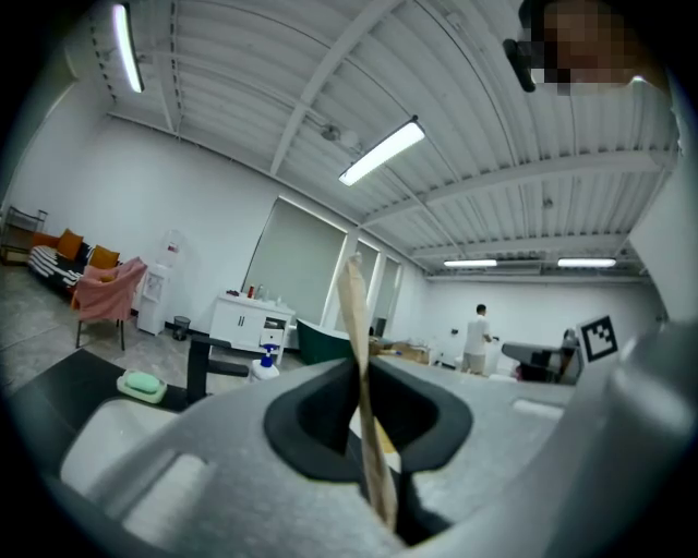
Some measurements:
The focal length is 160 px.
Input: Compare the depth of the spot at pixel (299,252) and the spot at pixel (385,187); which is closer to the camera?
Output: the spot at pixel (385,187)
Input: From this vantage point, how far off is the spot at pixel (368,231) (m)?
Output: about 3.6 meters
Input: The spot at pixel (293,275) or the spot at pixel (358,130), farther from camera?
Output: the spot at pixel (293,275)
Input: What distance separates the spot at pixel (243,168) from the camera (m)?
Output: about 2.1 meters
